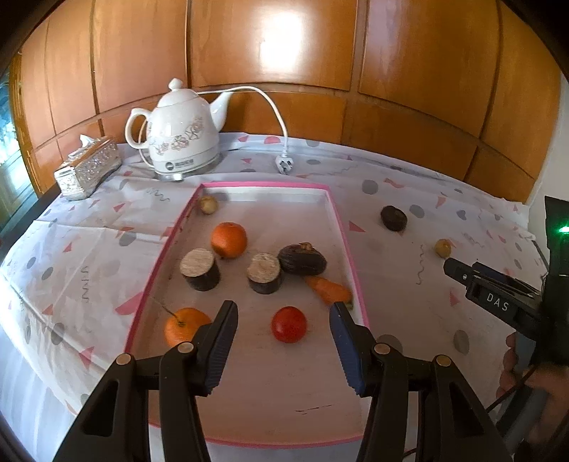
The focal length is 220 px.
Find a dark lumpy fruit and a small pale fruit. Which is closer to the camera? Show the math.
Dark lumpy fruit: at (299, 258), depth ≈ 19.7 cm
Small pale fruit: at (208, 203), depth ≈ 27.1 cm
Comparison: 19.7 < 27.1
Closer: dark lumpy fruit
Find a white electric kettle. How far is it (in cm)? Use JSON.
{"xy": [184, 125], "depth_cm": 30.9}
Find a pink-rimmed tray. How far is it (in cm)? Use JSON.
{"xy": [279, 395], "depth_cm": 13.7}
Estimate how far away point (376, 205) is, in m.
0.333
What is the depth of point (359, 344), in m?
0.078
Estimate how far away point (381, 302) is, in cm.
20.4
